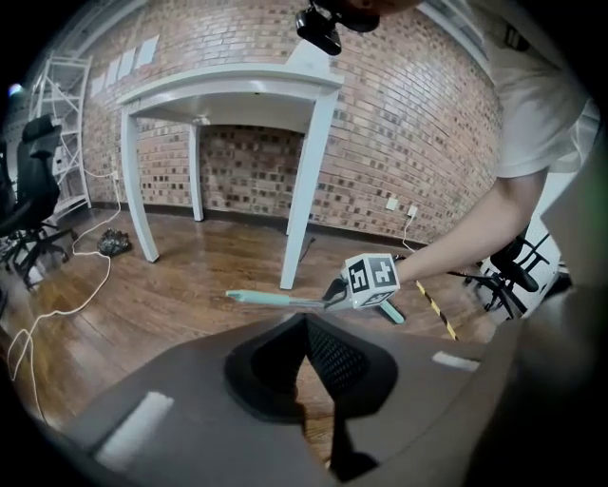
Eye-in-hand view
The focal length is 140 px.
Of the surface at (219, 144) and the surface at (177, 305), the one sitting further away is the surface at (219, 144).
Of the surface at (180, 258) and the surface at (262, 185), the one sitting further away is the surface at (262, 185).
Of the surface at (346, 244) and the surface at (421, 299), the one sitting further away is the surface at (346, 244).
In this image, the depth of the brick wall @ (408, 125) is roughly 73.6 centimeters.
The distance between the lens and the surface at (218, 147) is 77.2 centimeters.
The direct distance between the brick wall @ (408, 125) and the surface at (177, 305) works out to 170.1 centimeters.
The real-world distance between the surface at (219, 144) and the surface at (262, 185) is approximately 40.7 centimeters.
